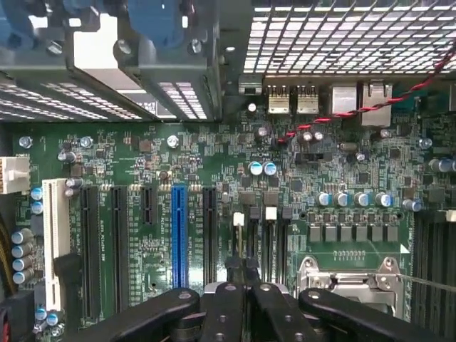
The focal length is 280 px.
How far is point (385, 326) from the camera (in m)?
0.080
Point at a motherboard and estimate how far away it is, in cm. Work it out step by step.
Location: (159, 201)
Opposite edges: (33, 232), (451, 204)
Size in pixels = √((451 − 33)² + (232 − 204)²) = 419 px
True size ≈ 28.4 cm
Distance from the camera = focal length × true size / size in pixels = 280 × 28.4 / 419 = 19.0 cm
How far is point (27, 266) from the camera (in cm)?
19.0
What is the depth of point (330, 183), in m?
0.191
